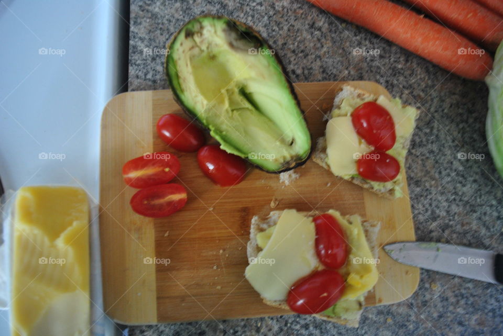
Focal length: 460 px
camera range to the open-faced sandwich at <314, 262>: 286 millimetres
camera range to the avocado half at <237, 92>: 288 millimetres
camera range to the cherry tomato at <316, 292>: 279 millimetres
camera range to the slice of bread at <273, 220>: 302 millimetres
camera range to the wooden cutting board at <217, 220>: 312 millimetres
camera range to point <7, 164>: 319 millimetres
